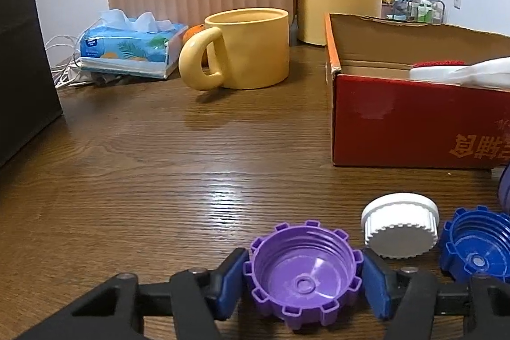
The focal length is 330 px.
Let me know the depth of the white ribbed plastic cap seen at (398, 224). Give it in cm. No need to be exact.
15cm
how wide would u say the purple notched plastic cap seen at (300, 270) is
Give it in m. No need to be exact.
0.05m
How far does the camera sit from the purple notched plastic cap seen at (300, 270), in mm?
151mm
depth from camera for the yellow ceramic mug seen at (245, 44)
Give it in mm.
320mm
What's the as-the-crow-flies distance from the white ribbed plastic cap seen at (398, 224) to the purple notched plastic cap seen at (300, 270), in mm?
51mm
